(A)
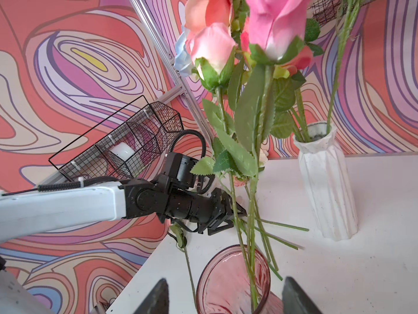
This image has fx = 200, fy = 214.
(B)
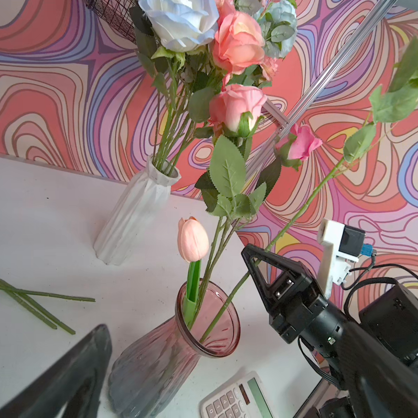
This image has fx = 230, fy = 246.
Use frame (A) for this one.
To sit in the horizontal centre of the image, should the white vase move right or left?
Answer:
left
